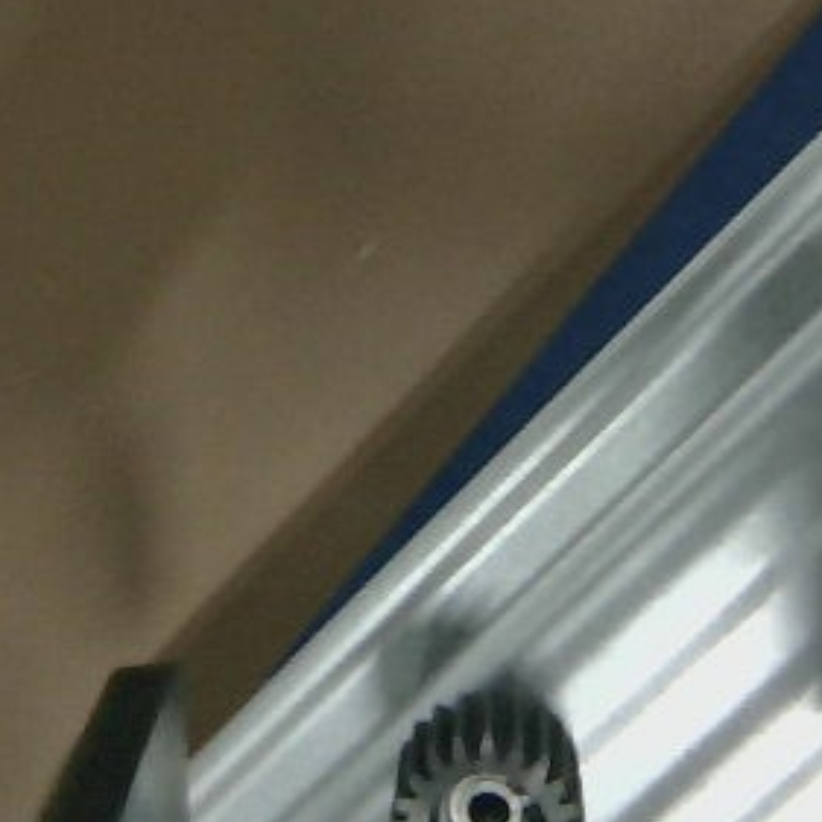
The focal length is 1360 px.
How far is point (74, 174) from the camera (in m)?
0.16
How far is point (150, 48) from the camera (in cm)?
15.6
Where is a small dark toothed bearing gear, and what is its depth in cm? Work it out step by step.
Pixel: (487, 800)
Edge pixels: (394, 816), (578, 785)
Apparent size = √((578 - 394)² + (816 - 785)²) = 187 px
True size ≈ 2.1 cm
Depth = focal length × true size / apparent size = 1360 × 2.1 / 187 = 15.3 cm
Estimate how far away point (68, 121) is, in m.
0.16
